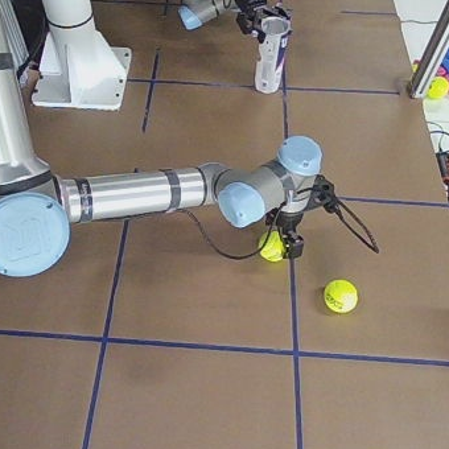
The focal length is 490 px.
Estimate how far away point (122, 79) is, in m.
1.455
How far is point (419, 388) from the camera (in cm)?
96.8
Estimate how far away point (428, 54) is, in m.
1.332
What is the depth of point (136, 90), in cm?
146.1
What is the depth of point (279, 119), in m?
1.397
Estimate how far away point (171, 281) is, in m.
1.100
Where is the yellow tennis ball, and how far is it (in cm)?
(341, 295), 101.9 cm
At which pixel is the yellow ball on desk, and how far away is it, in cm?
(439, 89), 154.9 cm
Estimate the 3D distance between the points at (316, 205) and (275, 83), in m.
0.565
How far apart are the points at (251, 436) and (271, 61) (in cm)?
94.1
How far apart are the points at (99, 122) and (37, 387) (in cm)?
73.0
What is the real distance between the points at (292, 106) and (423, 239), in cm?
52.5
